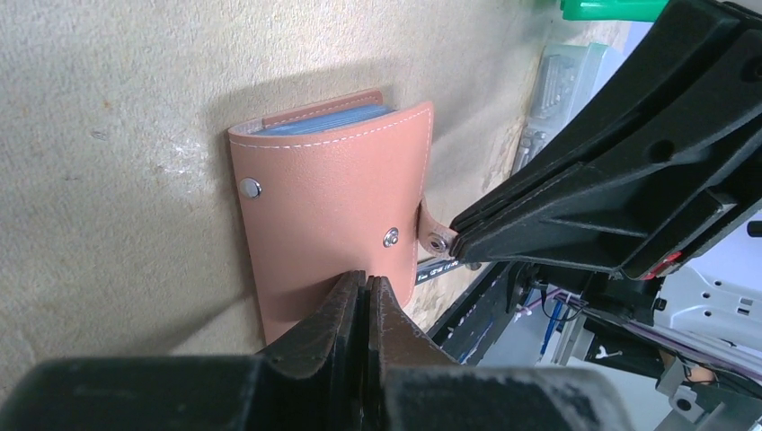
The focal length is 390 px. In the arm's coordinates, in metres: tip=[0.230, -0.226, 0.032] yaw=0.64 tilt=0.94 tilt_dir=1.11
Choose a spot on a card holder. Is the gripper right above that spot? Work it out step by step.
Card holder: at (332, 183)
Going straight down, the gripper lands at: (316, 255)
Offset right in the image ≈ -0.013 m (measured in the arm's xy plane; from this camera angle, the point appears right of the landing spot)
Offset up in the image ≈ 0.042 m
Image right, in the arm's axes = (cos(yaw), sin(yaw)) = (cos(0.64), sin(0.64)) = (0.802, 0.597)
Image up, in the arm's axes = (-sin(yaw), cos(yaw)) = (-0.597, 0.802)
Move = offset right · image right + offset up · image up = -0.013 · (0.802, 0.597) + 0.042 · (-0.597, 0.802) = (-0.035, 0.026) m
New position = tip + move = (0.230, -0.226) + (-0.035, 0.026) = (0.195, -0.200) m
Distance to move = √((-0.035)² + 0.026²) = 0.044 m
Lined up (within 0.02 m)? 0.044 ≥ 0.02, so no
